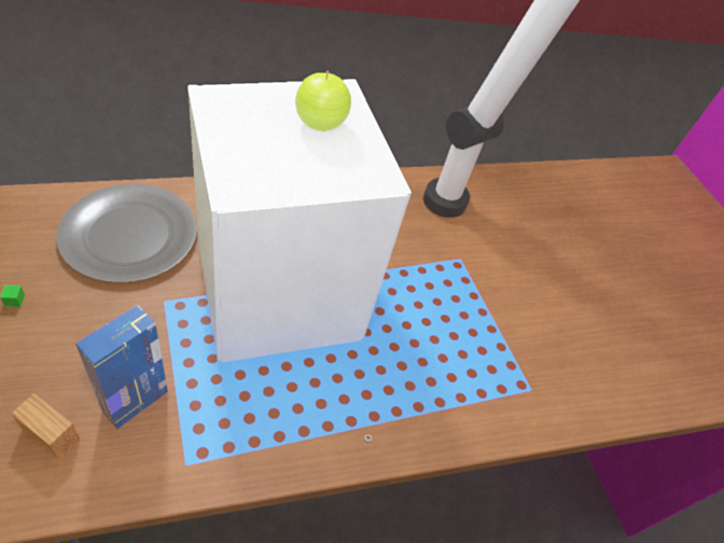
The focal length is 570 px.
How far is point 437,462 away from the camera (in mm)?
854

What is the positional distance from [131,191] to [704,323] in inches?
43.84

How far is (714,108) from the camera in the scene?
4.507ft

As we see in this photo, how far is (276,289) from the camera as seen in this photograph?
2.575ft

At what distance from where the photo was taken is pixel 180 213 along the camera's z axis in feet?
3.47

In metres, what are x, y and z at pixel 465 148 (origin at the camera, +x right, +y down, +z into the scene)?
(0.186, -0.224, 1.057)

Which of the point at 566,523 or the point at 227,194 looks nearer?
the point at 227,194

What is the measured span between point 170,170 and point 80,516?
1910mm

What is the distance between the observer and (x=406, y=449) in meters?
0.86

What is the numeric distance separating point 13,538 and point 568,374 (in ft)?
2.81

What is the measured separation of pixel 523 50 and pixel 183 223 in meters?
0.65

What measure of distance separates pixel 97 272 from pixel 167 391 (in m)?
0.26

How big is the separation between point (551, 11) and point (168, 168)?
1.92 meters

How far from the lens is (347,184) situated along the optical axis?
70.8 cm

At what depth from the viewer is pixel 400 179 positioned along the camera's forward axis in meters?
0.73

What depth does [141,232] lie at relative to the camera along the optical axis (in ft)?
3.36

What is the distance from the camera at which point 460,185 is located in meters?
1.15

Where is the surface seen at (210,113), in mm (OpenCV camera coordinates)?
(-203, -211, 752)

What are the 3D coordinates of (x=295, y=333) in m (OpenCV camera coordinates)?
(-0.104, 0.096, 0.889)
